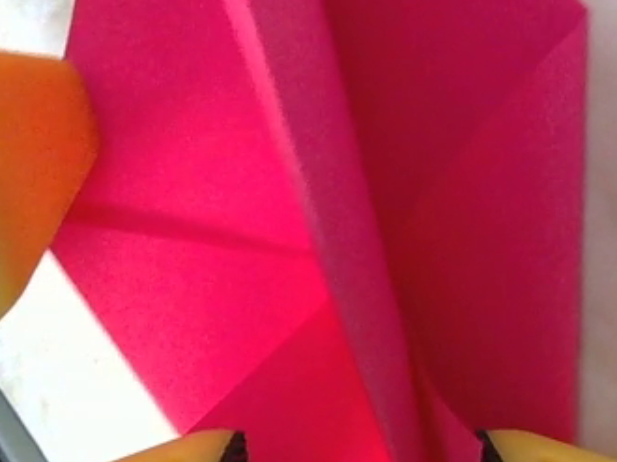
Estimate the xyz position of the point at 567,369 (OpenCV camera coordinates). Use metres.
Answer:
(0.032, 0.017, 0.091)

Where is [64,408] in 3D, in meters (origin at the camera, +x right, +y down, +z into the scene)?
(-0.075, 0.055, 0.236)

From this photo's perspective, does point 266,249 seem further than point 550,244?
Yes

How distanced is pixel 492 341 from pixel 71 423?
0.17m

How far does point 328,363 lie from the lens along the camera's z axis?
0.11m

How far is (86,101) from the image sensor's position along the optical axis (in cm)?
12.2

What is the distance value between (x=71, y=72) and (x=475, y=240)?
0.07 meters

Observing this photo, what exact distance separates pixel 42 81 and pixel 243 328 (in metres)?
0.05

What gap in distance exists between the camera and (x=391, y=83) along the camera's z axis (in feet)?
0.33

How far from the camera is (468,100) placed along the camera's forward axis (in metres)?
0.09

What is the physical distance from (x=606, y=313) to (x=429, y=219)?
1.01 inches

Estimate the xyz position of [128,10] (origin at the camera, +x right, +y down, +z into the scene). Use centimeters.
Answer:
(-3.0, -3.7, 12.2)

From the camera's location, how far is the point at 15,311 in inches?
10.07

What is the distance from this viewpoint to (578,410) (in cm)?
9.3

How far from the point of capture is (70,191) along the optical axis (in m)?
0.11

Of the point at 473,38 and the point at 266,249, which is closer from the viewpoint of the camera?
the point at 473,38

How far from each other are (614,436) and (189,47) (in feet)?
0.28

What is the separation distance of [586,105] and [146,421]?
0.14 meters

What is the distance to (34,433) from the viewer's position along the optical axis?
263 mm

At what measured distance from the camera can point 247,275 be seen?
0.12 metres
